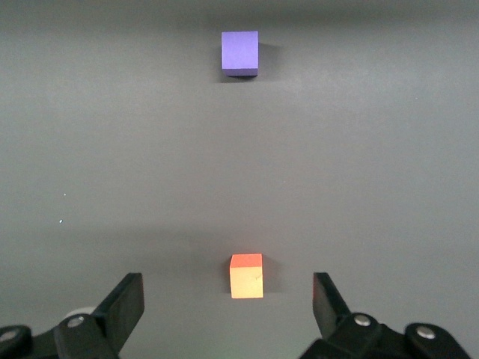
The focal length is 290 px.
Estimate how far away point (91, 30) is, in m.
0.550
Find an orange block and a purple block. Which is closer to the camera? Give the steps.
Orange block: at (246, 276), depth ≈ 55.1 cm
Purple block: at (239, 52), depth ≈ 48.9 cm
Compare the depths: 48.9 < 55.1
Closer to the camera: purple block
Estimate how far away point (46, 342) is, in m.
0.105
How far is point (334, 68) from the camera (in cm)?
53.4
